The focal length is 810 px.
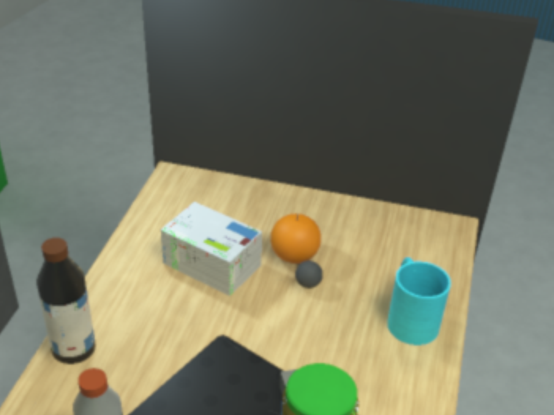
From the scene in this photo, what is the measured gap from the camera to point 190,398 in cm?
98.6

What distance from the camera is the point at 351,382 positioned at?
83.7 centimetres

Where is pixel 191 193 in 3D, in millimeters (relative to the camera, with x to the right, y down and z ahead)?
(-140, -23, 1322)

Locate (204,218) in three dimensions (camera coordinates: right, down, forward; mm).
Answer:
(-106, 16, 1166)

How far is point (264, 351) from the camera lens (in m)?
1.056

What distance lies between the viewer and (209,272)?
44.54 inches

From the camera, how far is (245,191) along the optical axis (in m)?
1.331

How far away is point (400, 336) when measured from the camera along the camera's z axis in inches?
42.36

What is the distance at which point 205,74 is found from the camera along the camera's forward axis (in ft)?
4.151

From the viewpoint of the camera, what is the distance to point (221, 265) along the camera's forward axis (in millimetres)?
1108

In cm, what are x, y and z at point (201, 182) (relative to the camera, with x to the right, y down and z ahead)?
(-12.7, -4.2, 134.7)

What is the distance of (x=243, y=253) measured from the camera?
1122 mm
